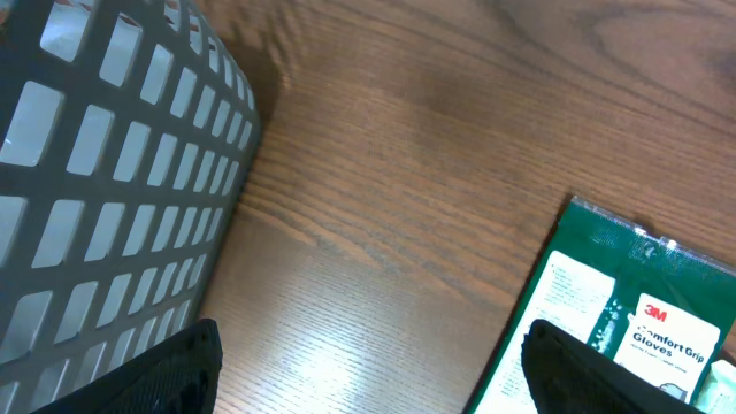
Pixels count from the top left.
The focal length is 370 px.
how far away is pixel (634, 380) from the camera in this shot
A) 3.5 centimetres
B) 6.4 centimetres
B
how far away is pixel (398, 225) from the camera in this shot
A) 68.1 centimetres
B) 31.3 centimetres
B
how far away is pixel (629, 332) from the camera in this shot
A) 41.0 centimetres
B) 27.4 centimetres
B
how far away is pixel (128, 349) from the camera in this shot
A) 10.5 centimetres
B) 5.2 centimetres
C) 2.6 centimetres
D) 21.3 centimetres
D
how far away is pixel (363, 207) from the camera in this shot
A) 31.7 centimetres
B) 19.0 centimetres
A
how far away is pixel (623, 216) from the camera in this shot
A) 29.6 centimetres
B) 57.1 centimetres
A
